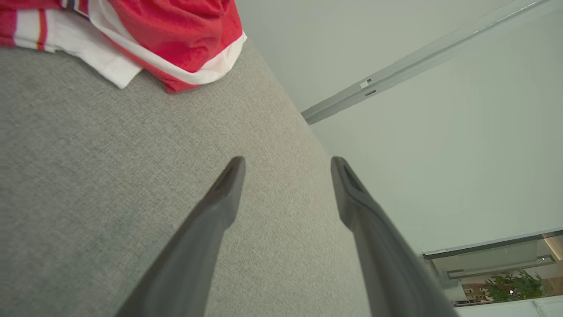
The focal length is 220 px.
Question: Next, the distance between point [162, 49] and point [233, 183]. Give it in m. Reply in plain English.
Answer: I get 0.137 meters.

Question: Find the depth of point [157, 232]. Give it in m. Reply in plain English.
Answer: Somewhere near 0.142 meters.

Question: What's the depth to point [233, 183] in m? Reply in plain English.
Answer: Close to 0.085 meters.

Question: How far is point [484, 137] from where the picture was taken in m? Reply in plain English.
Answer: 0.713 meters.

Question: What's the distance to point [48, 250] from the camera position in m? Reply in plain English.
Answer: Approximately 0.100 meters.

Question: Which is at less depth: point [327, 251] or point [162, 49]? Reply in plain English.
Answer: Point [162, 49] is closer to the camera.

